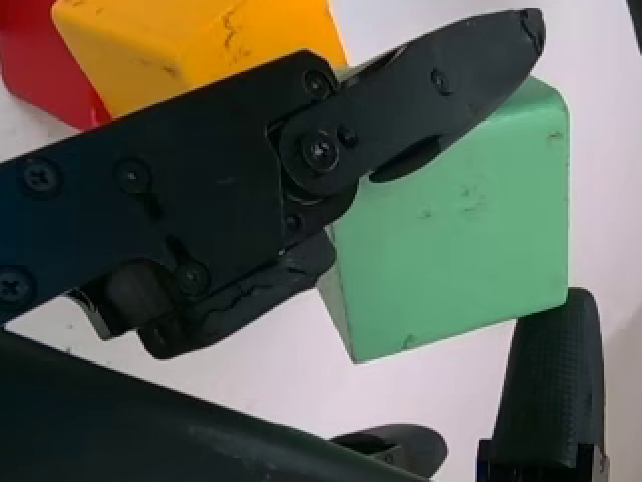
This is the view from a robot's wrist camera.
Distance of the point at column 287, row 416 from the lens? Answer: ~0.404 m
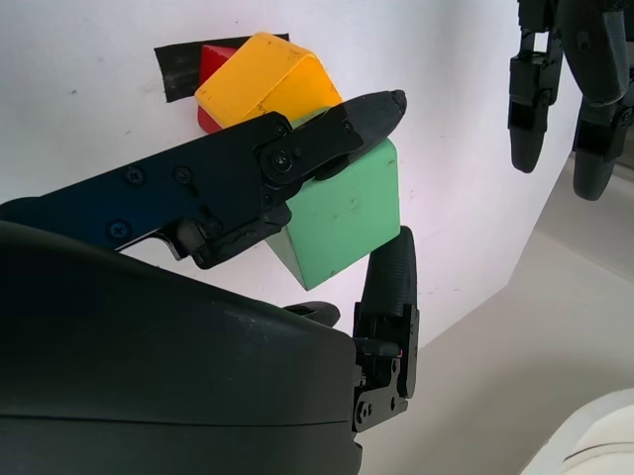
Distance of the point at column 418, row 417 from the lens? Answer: ~0.707 m
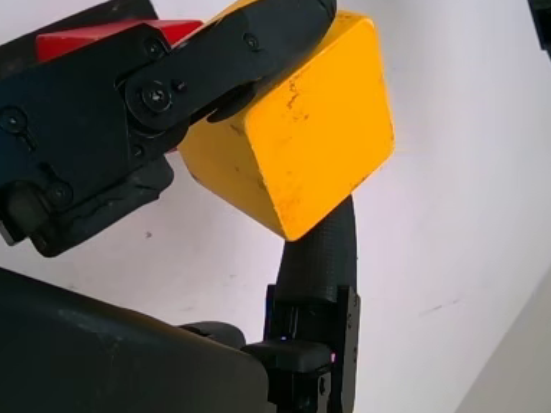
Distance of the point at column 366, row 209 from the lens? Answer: ~0.426 m
